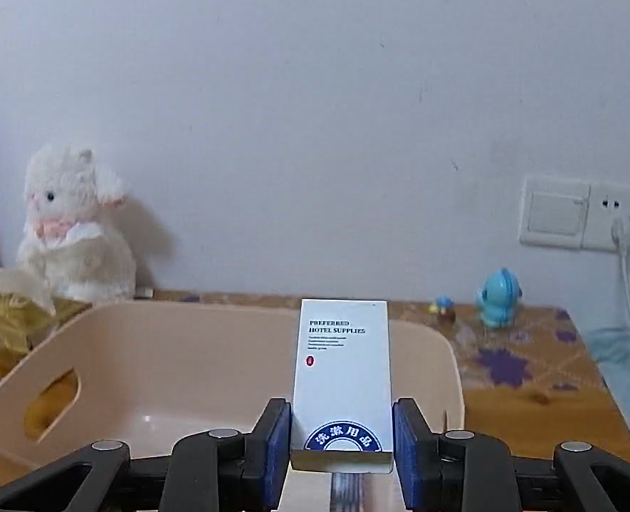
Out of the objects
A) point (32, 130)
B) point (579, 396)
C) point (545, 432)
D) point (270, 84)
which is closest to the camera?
point (545, 432)

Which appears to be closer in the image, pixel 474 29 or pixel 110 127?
pixel 474 29

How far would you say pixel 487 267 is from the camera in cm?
67.2

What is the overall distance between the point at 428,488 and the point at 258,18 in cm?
61.6

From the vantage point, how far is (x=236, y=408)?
44.7 centimetres

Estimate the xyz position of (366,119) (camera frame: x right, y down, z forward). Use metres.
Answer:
(0.062, -0.166, 0.630)

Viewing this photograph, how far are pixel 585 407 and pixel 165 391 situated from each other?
40.3cm

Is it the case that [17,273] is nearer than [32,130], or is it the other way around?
[17,273]

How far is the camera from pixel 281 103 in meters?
0.637

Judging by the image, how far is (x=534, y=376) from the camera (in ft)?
1.711

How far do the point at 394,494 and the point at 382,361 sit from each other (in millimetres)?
268

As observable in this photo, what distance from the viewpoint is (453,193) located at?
645 mm

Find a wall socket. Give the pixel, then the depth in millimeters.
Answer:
[583, 213], 622 millimeters

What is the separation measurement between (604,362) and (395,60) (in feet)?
1.560

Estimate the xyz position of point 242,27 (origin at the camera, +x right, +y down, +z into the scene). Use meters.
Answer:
(-0.091, -0.281, 0.608)

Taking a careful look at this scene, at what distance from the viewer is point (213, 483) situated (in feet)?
0.251

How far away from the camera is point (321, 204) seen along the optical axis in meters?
0.675

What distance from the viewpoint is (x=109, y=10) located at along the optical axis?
61.9 cm
